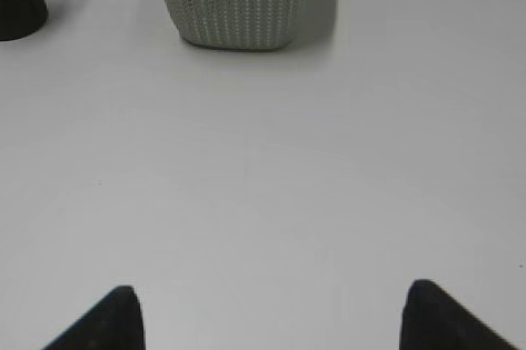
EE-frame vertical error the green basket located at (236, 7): Up by 3.7cm
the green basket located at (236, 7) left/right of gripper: Left
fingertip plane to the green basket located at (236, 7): 42.8cm
